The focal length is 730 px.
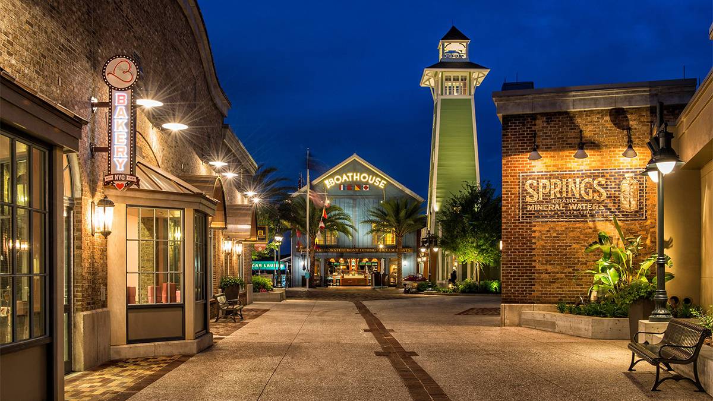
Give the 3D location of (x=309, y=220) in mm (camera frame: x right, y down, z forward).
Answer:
(-3706, 1558, 57750)

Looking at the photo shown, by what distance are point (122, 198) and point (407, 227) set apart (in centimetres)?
4773

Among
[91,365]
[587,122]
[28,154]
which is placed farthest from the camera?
[587,122]

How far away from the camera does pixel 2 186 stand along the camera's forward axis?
24.4 ft

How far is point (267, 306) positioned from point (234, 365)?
17.8m

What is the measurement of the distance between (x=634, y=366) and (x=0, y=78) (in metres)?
10.3

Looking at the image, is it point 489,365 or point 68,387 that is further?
point 489,365

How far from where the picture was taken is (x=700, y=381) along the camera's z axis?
10180 millimetres

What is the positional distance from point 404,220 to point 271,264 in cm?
1215

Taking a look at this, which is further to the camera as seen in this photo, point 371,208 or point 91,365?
point 371,208

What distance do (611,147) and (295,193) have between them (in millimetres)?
42819

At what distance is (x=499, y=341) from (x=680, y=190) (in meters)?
5.99

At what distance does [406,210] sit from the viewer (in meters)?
59.7

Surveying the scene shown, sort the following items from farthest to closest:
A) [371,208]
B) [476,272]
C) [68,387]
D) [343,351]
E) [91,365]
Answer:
[371,208] → [476,272] → [343,351] → [91,365] → [68,387]

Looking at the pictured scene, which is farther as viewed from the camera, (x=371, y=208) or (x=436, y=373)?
(x=371, y=208)

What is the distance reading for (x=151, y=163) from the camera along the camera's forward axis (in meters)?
16.8

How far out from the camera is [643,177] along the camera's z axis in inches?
732

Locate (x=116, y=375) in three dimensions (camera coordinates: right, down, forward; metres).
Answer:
(-3.79, 2.76, 11.48)

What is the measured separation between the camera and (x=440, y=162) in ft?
172

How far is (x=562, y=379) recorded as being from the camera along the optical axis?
10.9 meters

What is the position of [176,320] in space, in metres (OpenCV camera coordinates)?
(-3.48, 2.31, 14.01)

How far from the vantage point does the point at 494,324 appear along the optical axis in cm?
2066

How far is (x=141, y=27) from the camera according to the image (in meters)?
15.9
